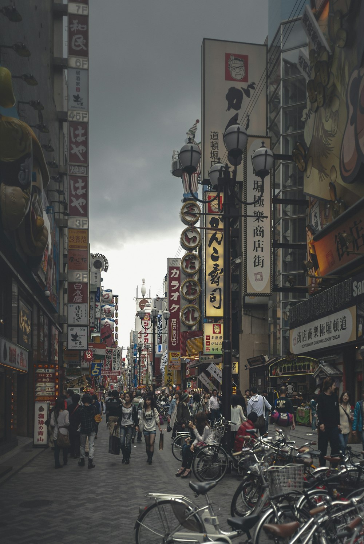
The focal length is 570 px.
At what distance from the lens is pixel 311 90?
25.7 metres

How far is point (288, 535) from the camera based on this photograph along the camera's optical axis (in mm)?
4730

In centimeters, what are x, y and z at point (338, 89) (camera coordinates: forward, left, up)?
(2325, -634, 740)

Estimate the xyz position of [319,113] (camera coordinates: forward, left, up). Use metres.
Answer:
(25.23, -6.03, 6.98)

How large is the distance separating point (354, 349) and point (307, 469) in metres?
16.3

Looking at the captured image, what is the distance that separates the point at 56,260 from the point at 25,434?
430 inches

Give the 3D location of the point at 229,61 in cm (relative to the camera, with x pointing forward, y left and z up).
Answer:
(4059, -333, 1488)

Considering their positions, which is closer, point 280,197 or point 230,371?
point 230,371

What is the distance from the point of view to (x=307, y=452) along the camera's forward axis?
26.6 feet

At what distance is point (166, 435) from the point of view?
28234mm

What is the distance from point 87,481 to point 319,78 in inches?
763

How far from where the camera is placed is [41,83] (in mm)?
26188

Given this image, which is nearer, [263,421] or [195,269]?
[263,421]

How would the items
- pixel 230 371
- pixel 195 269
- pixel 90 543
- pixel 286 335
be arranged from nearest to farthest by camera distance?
pixel 90 543, pixel 230 371, pixel 286 335, pixel 195 269

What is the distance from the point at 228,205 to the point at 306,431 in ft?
48.8

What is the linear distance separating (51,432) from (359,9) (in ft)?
58.7

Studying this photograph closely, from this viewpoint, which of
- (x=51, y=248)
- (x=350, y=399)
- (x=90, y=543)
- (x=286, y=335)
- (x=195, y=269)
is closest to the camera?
(x=90, y=543)

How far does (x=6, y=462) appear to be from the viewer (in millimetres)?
16172

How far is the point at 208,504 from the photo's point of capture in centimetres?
621

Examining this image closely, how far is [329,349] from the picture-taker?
24.7 metres

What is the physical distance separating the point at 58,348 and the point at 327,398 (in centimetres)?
2822

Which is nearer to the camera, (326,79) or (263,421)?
(263,421)

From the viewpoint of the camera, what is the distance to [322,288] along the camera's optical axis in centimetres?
2575
